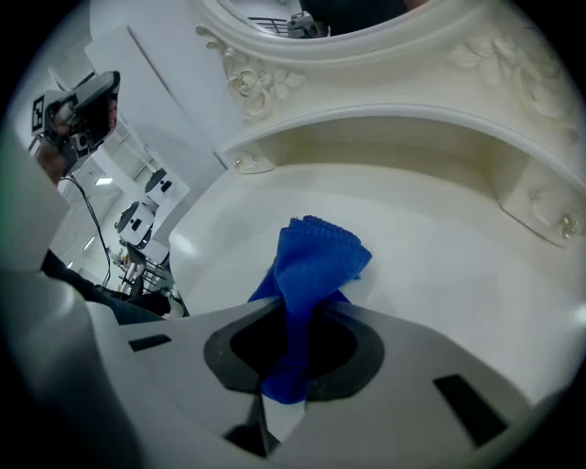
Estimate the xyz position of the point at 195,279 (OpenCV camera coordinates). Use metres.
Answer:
(-0.171, 0.083, 0.199)

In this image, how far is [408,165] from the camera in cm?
15.2

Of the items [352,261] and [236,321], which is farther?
[352,261]

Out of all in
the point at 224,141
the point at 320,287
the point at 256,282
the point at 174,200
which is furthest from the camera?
the point at 174,200

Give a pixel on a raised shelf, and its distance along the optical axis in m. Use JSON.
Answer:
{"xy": [393, 124], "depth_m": 0.159}

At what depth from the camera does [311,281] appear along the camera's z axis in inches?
3.70

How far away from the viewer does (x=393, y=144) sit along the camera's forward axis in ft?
0.611

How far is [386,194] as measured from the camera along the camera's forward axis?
0.475 ft

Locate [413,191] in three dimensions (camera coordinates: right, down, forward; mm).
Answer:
(138, -47, 131)

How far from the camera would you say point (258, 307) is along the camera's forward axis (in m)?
0.082

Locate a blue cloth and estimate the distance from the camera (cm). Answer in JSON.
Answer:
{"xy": [315, 267], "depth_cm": 9.7}

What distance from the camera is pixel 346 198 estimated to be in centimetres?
16.7

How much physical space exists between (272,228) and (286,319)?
124 mm

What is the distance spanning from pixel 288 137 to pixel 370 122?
17.5 centimetres

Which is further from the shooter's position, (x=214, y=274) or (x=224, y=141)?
(x=224, y=141)

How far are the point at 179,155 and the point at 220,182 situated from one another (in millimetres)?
461

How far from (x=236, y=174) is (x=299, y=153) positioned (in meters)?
0.219

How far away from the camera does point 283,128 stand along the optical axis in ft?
0.559

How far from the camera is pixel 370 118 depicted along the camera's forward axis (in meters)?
0.177
